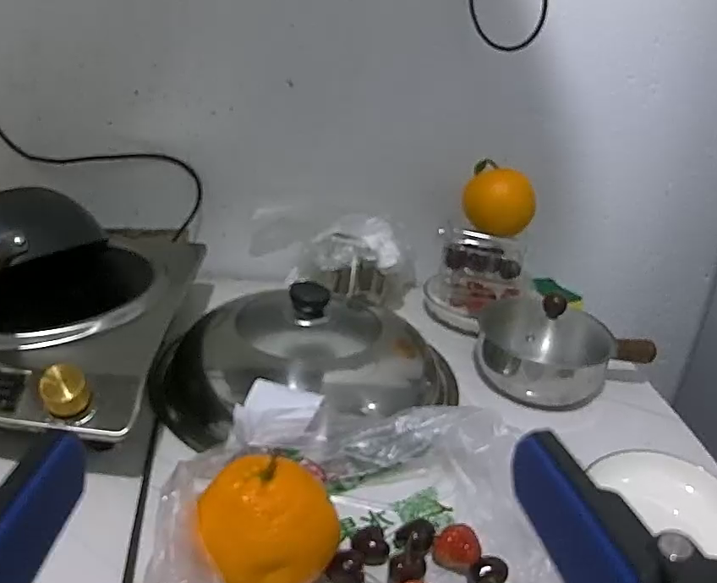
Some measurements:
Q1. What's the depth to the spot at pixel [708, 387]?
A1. The depth of the spot at pixel [708, 387] is 64.1 cm.

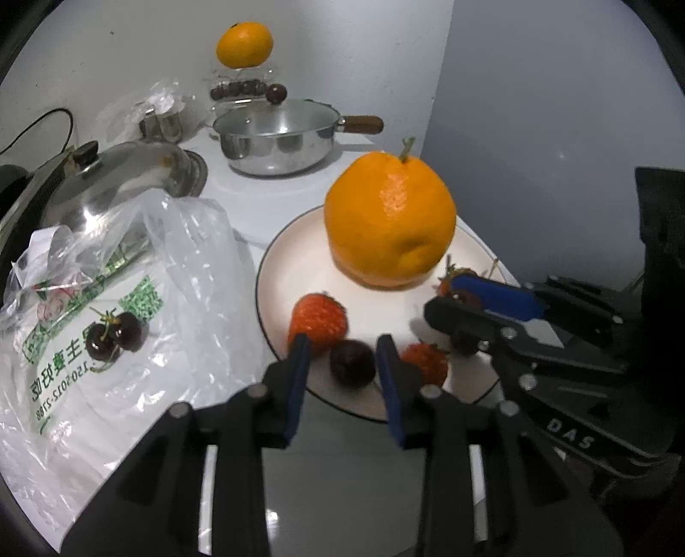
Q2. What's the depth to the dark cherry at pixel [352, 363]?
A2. The depth of the dark cherry at pixel [352, 363] is 13.2 cm.

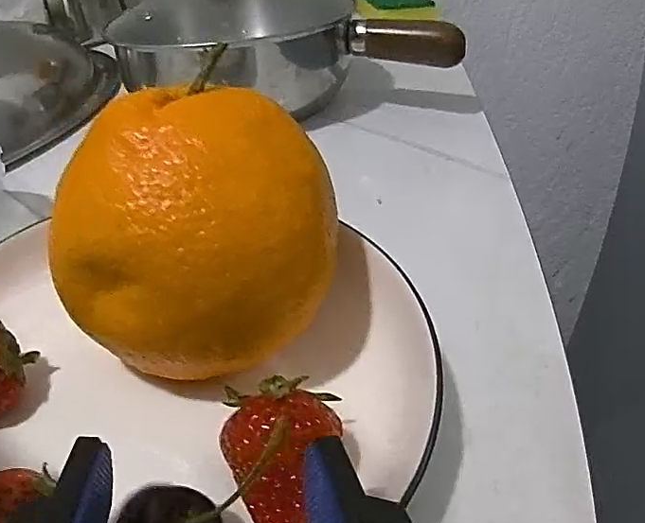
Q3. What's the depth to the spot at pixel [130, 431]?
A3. The depth of the spot at pixel [130, 431] is 17.4 cm.

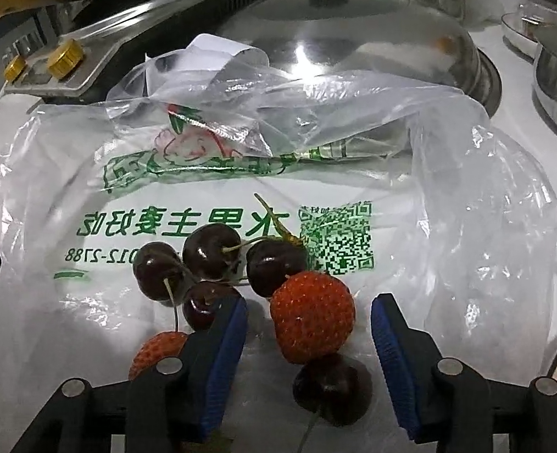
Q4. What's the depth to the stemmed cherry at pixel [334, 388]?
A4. The depth of the stemmed cherry at pixel [334, 388] is 10.4 cm.

